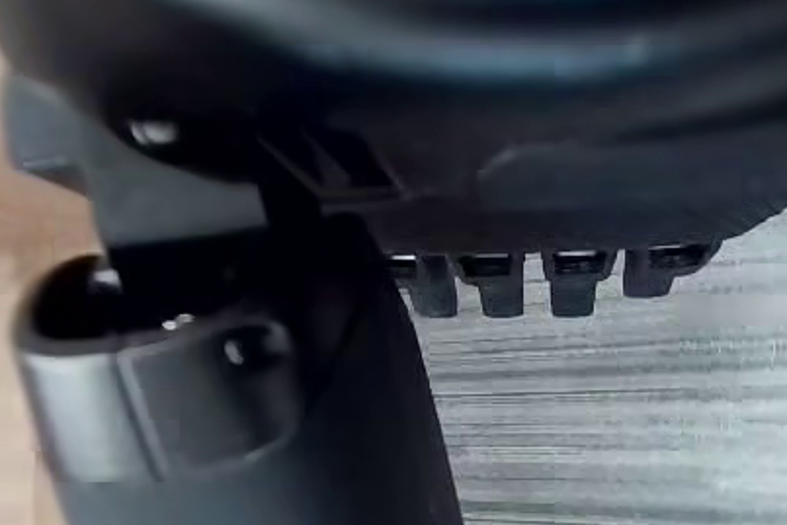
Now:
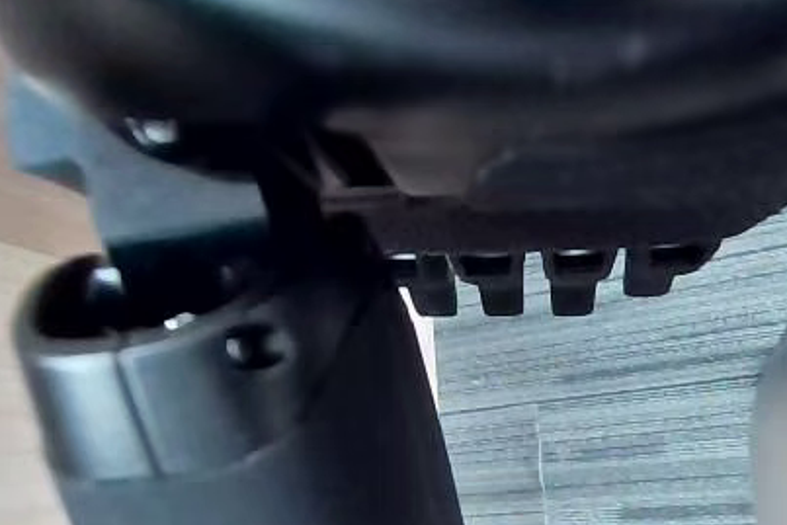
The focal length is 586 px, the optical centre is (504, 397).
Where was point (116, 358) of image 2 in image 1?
on the gripper
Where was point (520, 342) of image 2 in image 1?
hidden
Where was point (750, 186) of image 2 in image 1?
on the gripper
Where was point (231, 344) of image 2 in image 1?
on the gripper
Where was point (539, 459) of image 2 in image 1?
hidden
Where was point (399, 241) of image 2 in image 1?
on the gripper
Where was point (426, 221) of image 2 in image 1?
on the gripper
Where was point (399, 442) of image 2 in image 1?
on the gripper
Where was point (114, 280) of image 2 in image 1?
on the gripper
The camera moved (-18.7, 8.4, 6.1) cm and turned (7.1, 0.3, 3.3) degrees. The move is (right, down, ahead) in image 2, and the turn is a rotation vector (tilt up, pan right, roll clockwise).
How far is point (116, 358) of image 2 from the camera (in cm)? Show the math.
Same point in image 1: it moves with the camera, so can't triangulate
Depth by eye ≈ 4.5 cm
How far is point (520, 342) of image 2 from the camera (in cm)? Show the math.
Same point in image 1: hidden, so can't triangulate
Depth by eye ≈ 62.7 cm
